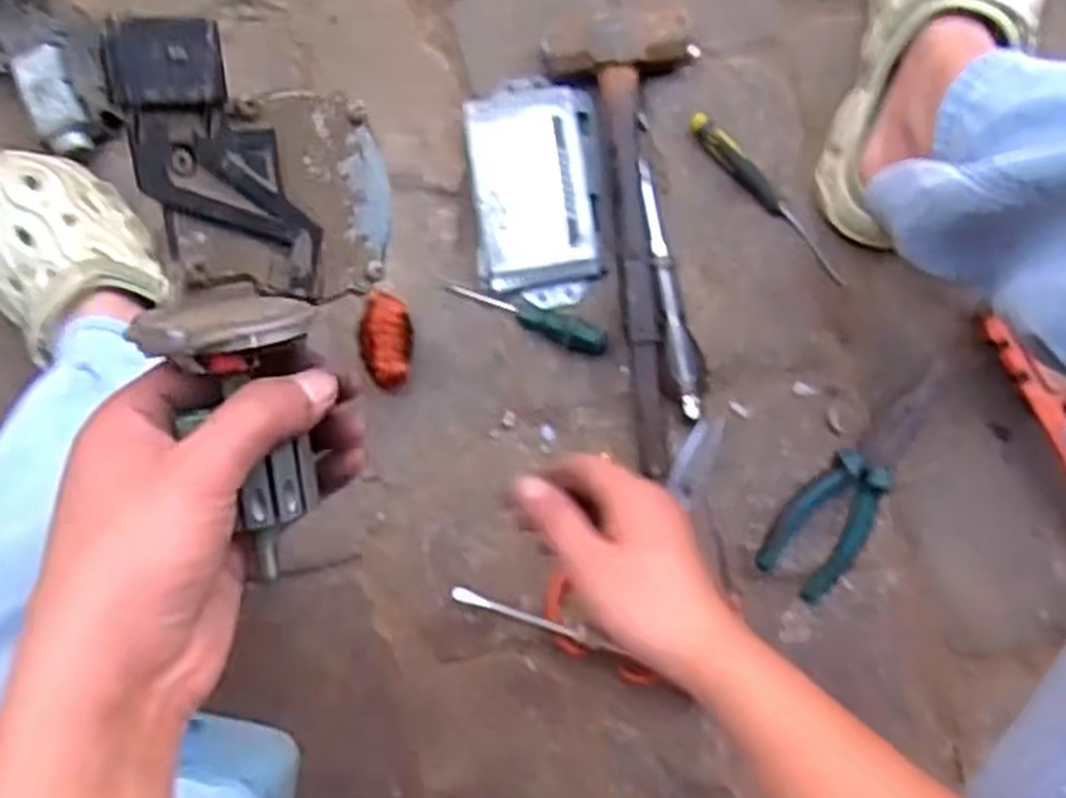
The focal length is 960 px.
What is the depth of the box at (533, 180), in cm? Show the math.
Edge pixels: (527, 78), (544, 308)
Actual size across the line of sight ≈ 16.3 cm
Size in the image = √((544 − 527)² + (308 − 78)²) = 231 px
Distance from the camera = focal length × actual size / size in the image = 960 × 16.3 / 231 = 67.7 cm
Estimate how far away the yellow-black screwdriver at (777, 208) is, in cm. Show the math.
Edge pixels: (689, 125), (845, 283)
Actual size across the line of sight ≈ 15.5 cm
Size in the image = √((845 − 689)² + (283 − 125)²) = 222 px
Distance from the camera = focal length × actual size / size in the image = 960 × 15.5 / 222 = 67.0 cm
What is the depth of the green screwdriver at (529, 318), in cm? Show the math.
Edge pixels: (449, 284), (597, 356)
Actual size across the line of sight ≈ 11.6 cm
Size in the image = √((597 − 449)² + (356 − 284)²) = 165 px
Distance from the camera = focal length × actual size / size in the image = 960 × 11.6 / 165 = 67.5 cm
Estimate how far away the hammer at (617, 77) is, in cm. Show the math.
Edge pixels: (646, 8), (646, 476)
Actual size across the line of sight ≈ 32.3 cm
Size in the image = 476 − 8 = 468 px
Distance from the camera = focal length × actual size / size in the image = 960 × 32.3 / 468 = 66.3 cm
